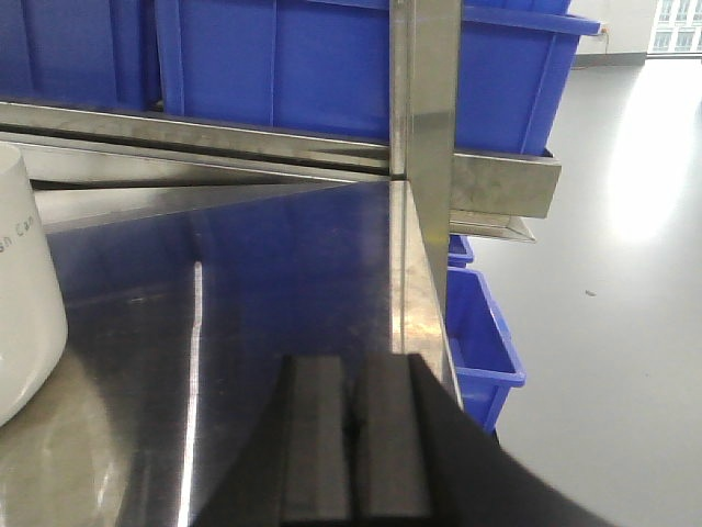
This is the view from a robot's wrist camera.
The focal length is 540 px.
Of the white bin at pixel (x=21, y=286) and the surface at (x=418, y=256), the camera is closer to the white bin at pixel (x=21, y=286).
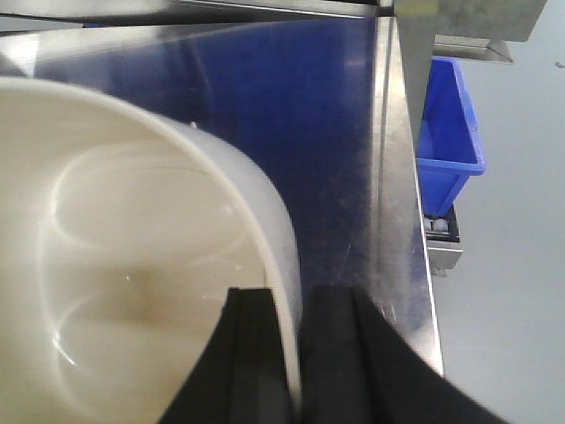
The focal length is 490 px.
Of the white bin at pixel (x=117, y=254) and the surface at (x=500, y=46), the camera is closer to the white bin at pixel (x=117, y=254).
